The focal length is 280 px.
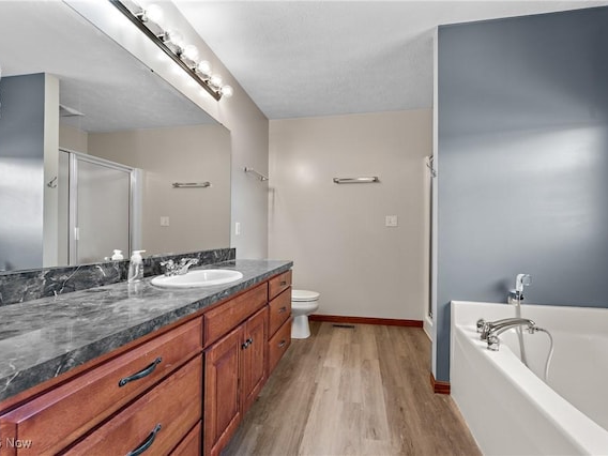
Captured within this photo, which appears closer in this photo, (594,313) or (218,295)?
(218,295)

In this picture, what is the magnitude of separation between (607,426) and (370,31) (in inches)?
103

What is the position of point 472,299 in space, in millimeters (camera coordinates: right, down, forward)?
(1106, 465, 1805)

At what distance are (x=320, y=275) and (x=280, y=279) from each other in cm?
134

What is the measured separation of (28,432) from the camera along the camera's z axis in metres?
0.52

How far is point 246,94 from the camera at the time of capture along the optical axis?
280cm

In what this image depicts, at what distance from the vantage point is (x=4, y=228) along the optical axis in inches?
37.9

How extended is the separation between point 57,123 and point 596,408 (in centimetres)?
285

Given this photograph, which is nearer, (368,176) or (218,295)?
(218,295)

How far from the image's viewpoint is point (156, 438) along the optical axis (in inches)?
33.4

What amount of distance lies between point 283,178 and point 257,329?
2.16m

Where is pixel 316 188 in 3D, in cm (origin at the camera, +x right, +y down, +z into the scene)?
(15, -46, 333)

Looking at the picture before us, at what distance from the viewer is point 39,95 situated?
41.6 inches

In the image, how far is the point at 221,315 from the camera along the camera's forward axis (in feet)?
3.96

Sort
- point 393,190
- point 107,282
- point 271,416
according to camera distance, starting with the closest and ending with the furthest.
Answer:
point 107,282, point 271,416, point 393,190

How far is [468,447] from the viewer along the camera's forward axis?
4.46ft

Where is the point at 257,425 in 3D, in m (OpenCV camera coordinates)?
(-0.25, 1.07, 1.54)

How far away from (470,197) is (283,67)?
178 centimetres

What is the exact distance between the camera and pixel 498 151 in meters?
1.77

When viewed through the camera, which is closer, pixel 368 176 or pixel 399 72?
pixel 399 72

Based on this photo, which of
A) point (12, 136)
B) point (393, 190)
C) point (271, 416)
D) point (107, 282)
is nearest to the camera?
point (12, 136)

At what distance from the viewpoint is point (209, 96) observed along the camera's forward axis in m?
2.09

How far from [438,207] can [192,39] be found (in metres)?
1.99
